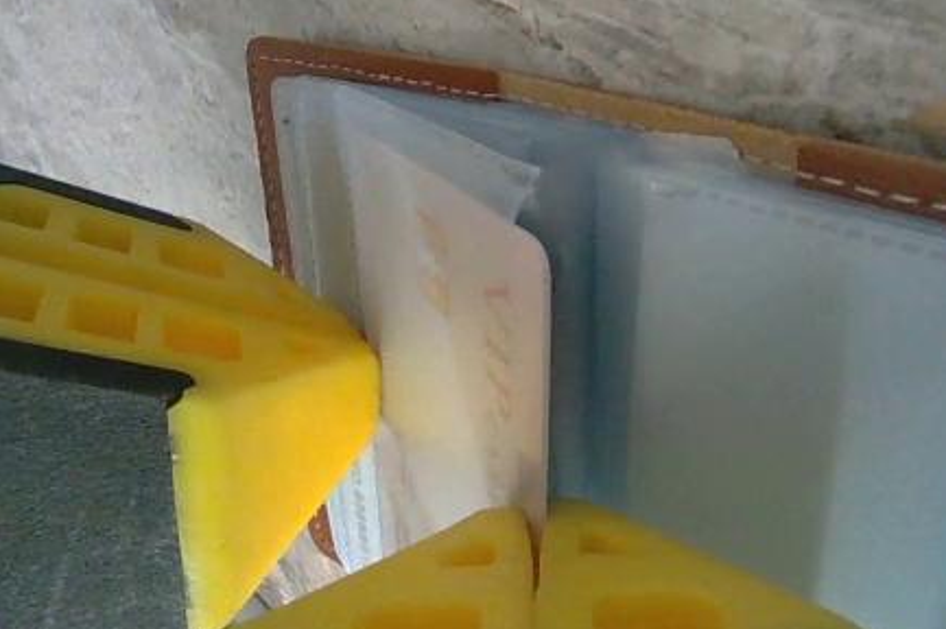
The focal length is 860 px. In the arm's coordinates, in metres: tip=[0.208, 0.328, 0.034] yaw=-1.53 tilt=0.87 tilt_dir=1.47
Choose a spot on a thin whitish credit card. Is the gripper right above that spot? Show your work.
Thin whitish credit card: at (451, 278)
Spot straight below the gripper: (603, 507)
Error right in the picture ≈ -0.019 m
Error up in the picture ≈ 0.025 m
Picture right, in the arm's axes = (cos(yaw), sin(yaw)) = (cos(-1.53), sin(-1.53)) = (0.041, -0.999)
Picture up, in the arm's axes = (-sin(yaw), cos(yaw)) = (0.999, 0.041)
Move = error right × picture right + error up × picture up = -0.019 × (0.041, -0.999) + 0.025 × (0.999, 0.041) = (0.024, 0.020) m
New position = tip + move = (0.208, 0.328) + (0.024, 0.020) = (0.232, 0.348) m
Distance to move = √(0.024² + 0.020²) = 0.031 m
Lined up (within 0.02 m)? 0.031 ≥ 0.02, so no
